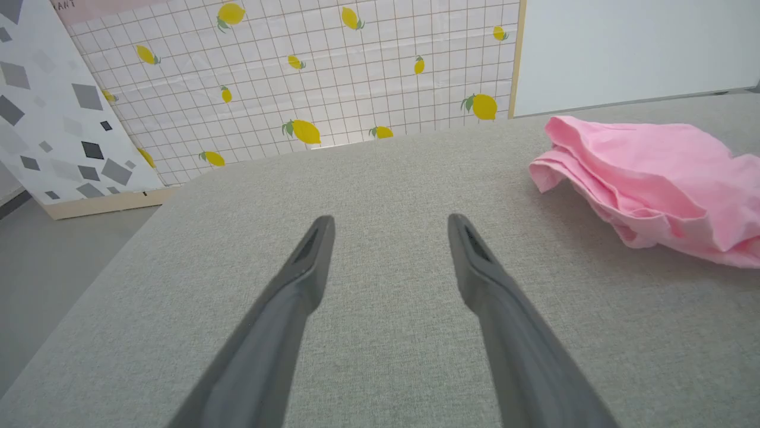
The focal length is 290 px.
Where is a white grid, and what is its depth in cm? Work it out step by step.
Pixel: (357, 91)
Edges: (116, 103), (516, 23)
Size in the image = sqrt((516 - 116)^2 + (103 - 23)^2) = 408 px
True size: about 123.0 cm
Depth = focal length * true size / size in the image = 290 * 123.0 / 408 = 87.4 cm
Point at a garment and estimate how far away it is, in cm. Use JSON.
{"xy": [661, 180], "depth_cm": 19.5}
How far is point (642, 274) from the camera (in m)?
0.205
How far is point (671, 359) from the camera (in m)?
0.164
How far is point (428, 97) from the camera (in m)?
0.918
